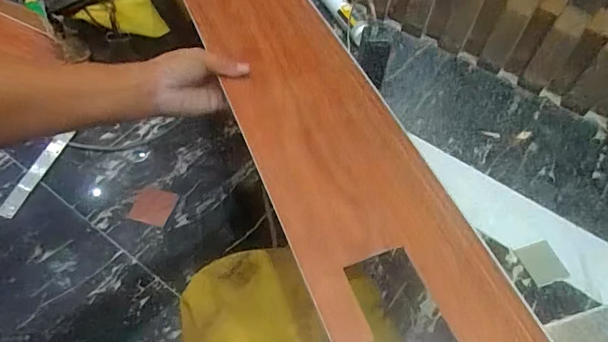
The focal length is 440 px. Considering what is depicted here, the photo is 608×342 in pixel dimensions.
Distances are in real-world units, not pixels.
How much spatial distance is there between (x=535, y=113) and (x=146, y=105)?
76.1cm

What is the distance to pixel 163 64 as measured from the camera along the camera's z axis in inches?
19.98

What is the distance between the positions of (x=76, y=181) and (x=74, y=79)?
371 mm

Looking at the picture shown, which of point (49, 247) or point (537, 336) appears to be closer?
point (537, 336)

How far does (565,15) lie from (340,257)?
0.73 metres

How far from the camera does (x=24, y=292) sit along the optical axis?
65.6 cm

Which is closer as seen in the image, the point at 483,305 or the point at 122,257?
the point at 483,305

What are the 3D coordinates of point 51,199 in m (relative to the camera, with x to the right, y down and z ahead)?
(-0.430, 0.049, 0.750)

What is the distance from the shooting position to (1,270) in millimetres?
675

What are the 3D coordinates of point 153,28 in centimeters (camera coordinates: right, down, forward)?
(-28.4, -27.0, 82.9)

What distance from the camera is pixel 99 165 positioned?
0.79 metres

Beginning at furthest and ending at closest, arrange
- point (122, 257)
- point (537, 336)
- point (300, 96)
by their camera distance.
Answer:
point (122, 257) > point (300, 96) > point (537, 336)

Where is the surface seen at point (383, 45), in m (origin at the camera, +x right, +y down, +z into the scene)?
(0.149, -0.235, 0.821)

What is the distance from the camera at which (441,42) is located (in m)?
0.98

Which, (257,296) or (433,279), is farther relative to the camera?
(257,296)

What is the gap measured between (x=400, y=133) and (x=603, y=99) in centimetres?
60.9

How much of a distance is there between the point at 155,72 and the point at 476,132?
0.63m

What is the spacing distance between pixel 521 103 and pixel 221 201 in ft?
2.10

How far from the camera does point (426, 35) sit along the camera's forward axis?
1.00 meters

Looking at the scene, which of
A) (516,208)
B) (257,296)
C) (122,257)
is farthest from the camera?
(516,208)

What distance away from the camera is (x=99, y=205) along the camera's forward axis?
747mm

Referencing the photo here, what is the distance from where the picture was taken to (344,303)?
1.282ft

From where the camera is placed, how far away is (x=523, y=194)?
79.2 cm
